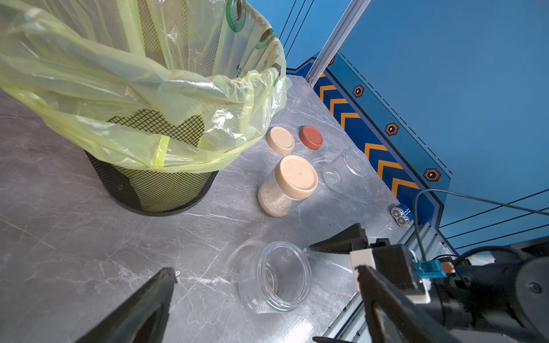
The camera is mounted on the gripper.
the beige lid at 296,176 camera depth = 34.6 cm.
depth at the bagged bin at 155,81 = 11.4 cm.
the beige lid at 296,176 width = 7.8 cm.
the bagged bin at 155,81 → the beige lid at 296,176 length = 26.8 cm.
